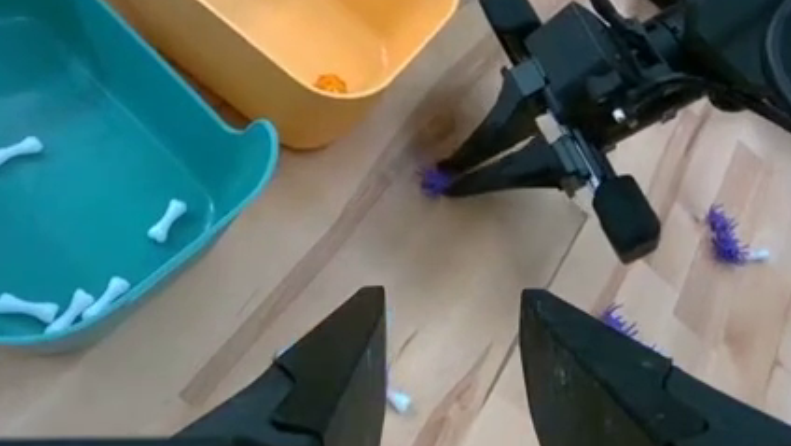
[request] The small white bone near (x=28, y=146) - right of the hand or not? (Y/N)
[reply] N
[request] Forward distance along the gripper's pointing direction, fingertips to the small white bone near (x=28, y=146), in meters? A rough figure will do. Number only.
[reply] 0.19
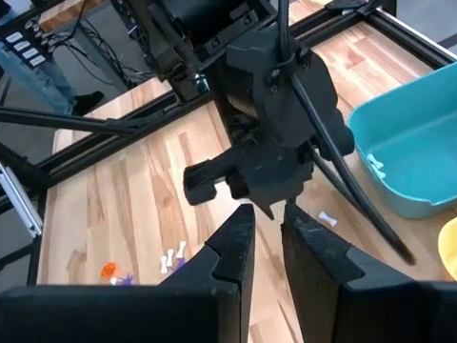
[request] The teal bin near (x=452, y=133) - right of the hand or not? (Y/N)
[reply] Y
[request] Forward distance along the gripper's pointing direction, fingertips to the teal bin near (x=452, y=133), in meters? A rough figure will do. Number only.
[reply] 0.29
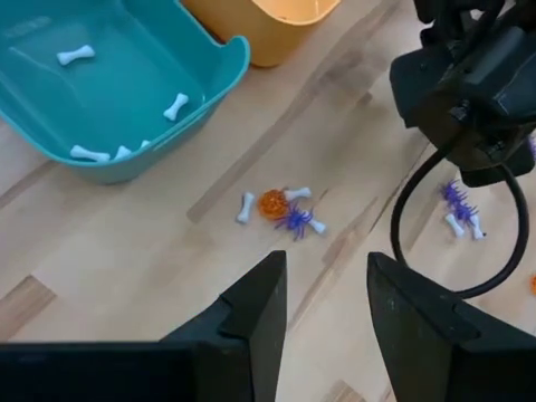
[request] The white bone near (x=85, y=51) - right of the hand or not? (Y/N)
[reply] N
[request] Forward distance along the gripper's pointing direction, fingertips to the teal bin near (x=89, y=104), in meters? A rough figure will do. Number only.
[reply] 0.18
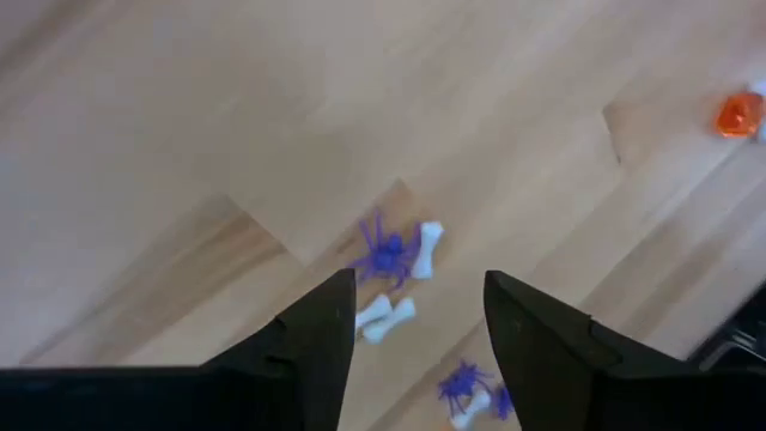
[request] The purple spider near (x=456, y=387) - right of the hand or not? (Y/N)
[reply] Y
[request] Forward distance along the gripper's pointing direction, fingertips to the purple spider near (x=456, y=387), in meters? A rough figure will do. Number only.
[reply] 0.06
